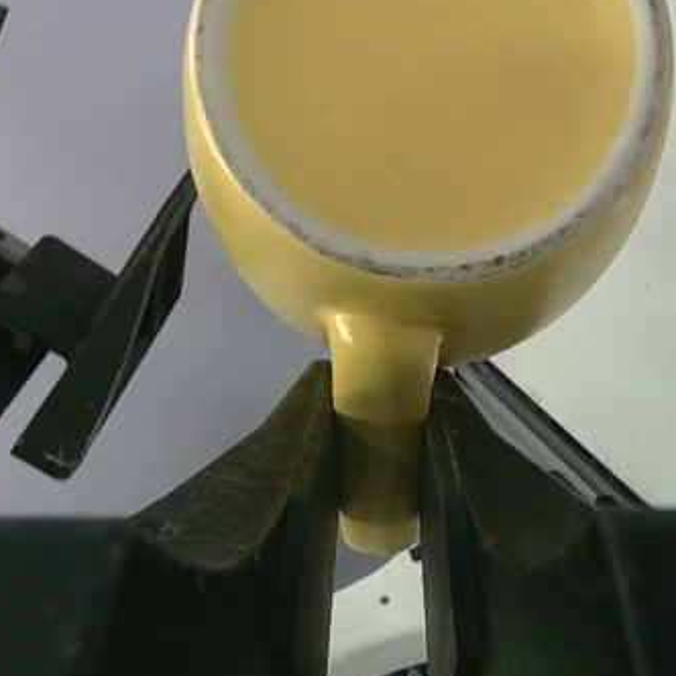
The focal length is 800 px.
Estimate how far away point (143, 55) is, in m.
0.645
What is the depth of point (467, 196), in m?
0.095
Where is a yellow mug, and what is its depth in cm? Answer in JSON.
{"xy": [430, 43], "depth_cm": 9.7}
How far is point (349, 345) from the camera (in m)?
0.107
